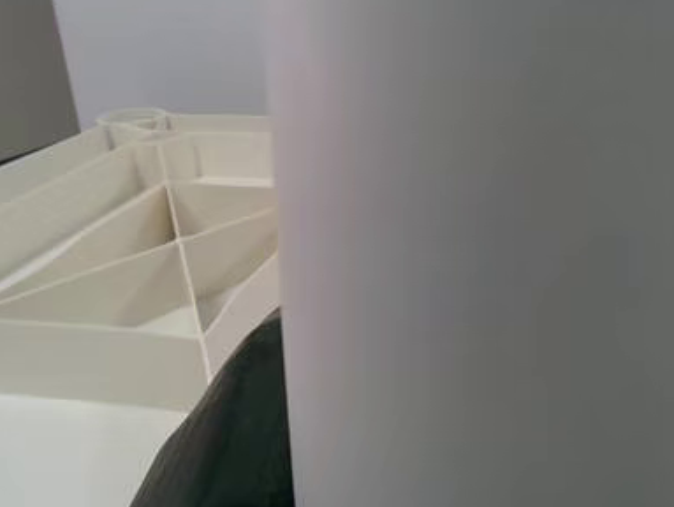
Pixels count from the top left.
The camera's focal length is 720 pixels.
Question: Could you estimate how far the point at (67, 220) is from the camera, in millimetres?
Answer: 458

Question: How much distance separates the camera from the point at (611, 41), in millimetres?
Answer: 48

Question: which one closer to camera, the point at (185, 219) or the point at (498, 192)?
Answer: point at (498, 192)

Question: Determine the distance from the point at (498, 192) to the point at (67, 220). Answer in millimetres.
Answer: 442

